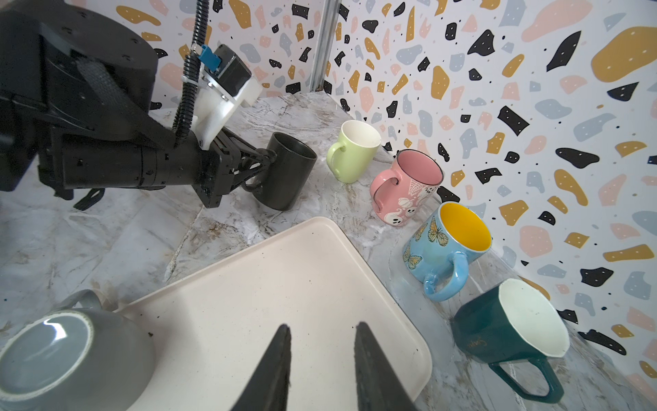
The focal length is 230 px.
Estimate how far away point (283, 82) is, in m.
0.72
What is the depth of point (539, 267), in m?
0.46
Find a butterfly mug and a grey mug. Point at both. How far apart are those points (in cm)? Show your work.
Butterfly mug: pixel (452, 238), depth ≈ 31.6 cm
Grey mug: pixel (78, 361), depth ≈ 16.3 cm
Gap in the image plane ≈ 35.6 cm
Depth gap = 31.6 - 16.3 = 15.3 cm
Straight-line distance = √(gap in the image plane² + depth gap²) = √(35.6² + 15.3²) = 38.7 cm
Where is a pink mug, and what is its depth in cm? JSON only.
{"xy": [402, 187], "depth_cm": 39.0}
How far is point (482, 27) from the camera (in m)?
0.42
